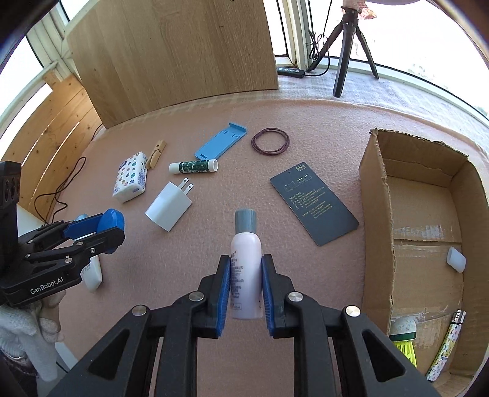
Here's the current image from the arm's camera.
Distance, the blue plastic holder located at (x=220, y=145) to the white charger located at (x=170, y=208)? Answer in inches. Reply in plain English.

About 4.7 in, straight-line.

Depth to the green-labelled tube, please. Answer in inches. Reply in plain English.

I'd say 9.3 in.

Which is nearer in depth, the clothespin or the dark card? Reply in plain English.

The dark card is in front.

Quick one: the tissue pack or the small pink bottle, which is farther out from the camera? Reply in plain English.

The farther one is the tissue pack.

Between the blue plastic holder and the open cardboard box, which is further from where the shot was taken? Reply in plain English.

The blue plastic holder is farther.

